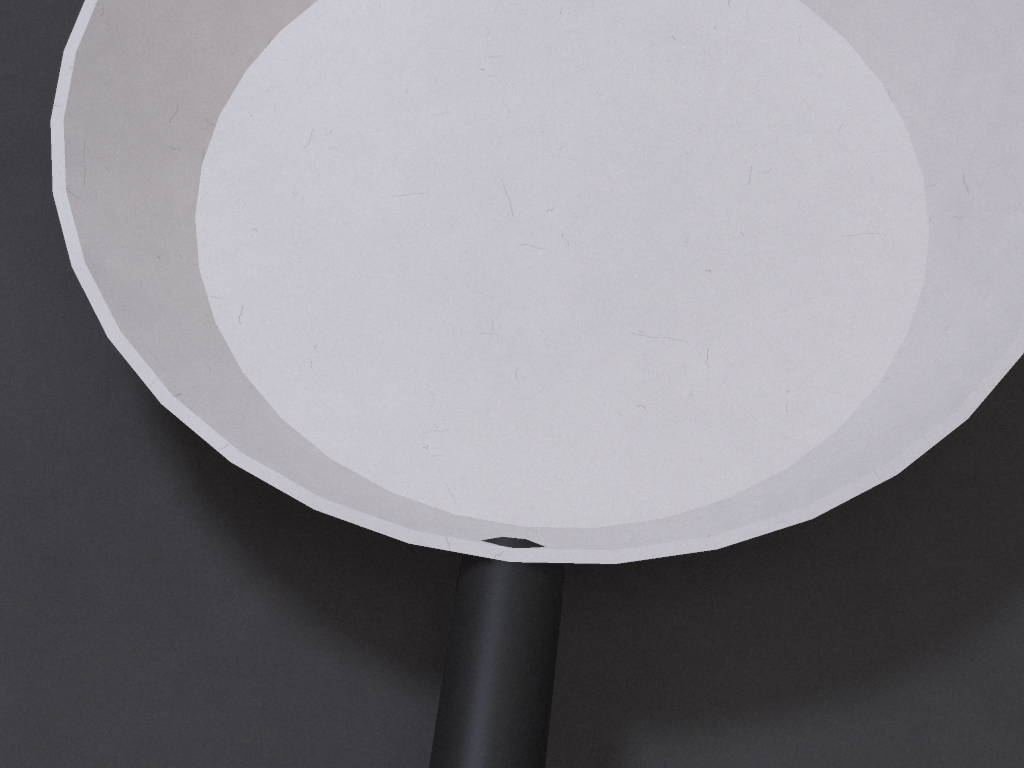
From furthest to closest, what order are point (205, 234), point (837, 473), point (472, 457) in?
1. point (205, 234)
2. point (472, 457)
3. point (837, 473)

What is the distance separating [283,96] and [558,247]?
8.6 centimetres

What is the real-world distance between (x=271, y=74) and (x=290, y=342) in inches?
3.30

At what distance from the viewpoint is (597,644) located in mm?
390

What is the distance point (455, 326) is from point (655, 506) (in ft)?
0.221

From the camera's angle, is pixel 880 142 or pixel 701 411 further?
pixel 880 142

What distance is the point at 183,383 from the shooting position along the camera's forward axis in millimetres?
381

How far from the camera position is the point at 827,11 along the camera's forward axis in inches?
18.61

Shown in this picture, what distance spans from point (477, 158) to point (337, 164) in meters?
0.036

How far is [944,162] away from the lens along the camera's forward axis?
442mm

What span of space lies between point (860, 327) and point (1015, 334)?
2.12 inches

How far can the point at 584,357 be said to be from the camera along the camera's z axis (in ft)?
1.384

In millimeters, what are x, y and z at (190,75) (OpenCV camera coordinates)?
(-83, -79, 449)

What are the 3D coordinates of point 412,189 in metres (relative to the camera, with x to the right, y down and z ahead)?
(-0.025, -0.050, 0.446)

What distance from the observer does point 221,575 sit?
0.398 meters

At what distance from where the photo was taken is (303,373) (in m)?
0.419

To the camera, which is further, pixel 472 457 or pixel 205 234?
pixel 205 234

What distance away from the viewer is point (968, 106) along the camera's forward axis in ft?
1.436

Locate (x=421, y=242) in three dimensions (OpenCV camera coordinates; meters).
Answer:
(-0.023, -0.035, 0.438)

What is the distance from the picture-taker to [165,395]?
37.0 centimetres

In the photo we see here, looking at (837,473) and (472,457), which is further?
(472,457)

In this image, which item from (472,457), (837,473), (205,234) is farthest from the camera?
(205,234)

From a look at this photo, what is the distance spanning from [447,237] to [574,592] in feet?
0.325
